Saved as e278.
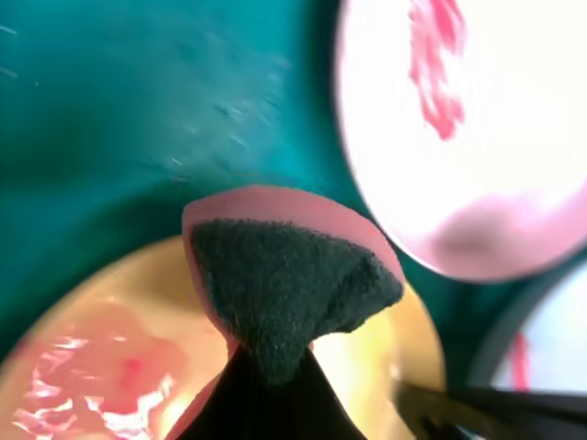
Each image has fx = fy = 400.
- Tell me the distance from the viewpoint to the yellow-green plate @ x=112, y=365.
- 149 millimeters
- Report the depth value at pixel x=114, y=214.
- 140 millimeters
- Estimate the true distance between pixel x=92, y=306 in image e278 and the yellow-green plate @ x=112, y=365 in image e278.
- 26 millimeters
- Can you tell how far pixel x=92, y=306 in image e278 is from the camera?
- 142 millimeters
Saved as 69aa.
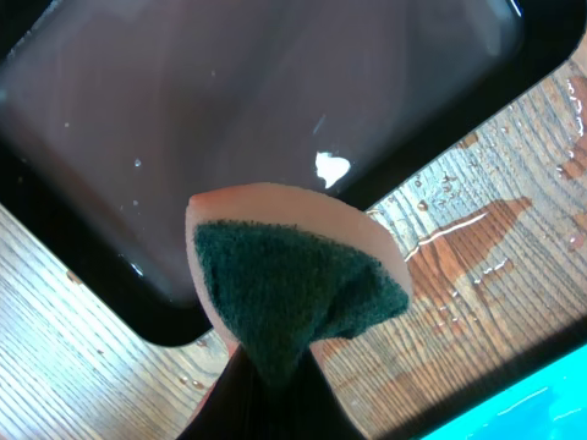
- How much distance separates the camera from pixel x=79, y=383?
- 272 millimeters
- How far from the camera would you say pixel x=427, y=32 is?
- 210 millimeters
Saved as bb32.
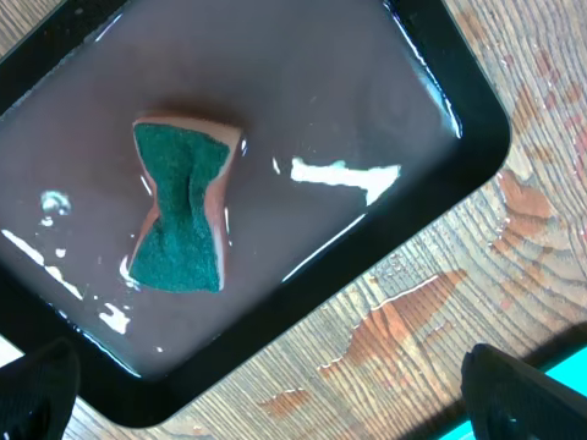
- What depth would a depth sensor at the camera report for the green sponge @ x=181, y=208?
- 206 millimeters
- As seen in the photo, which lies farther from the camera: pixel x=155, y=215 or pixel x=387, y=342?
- pixel x=387, y=342
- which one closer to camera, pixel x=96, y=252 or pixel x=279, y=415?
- pixel x=96, y=252
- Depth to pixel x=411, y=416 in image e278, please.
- 195 millimeters
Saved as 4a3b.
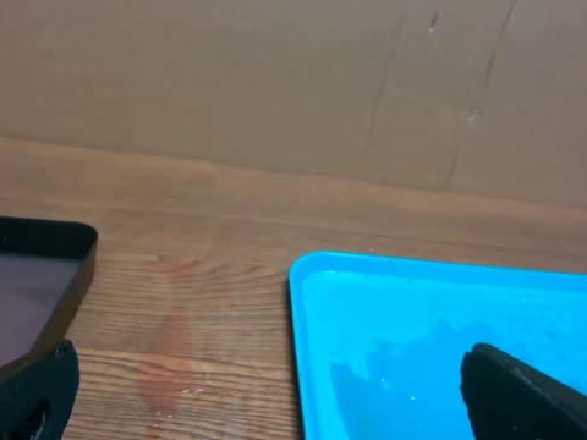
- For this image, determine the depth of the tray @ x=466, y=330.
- 368 millimeters
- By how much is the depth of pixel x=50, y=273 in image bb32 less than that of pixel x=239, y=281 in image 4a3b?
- 152 millimeters
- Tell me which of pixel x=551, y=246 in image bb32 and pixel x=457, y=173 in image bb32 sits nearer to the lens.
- pixel x=457, y=173 in image bb32
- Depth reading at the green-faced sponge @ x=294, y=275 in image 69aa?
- 81 millimeters
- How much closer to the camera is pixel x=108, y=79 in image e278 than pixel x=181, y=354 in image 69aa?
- 136 millimeters
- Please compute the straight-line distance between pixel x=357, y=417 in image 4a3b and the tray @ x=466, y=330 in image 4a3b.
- 152 millimeters
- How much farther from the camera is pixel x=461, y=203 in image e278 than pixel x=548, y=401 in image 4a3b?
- 128 millimeters
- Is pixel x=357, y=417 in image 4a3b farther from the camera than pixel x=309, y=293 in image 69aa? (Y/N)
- Y
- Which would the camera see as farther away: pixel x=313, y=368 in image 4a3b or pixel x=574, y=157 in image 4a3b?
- pixel x=574, y=157 in image 4a3b
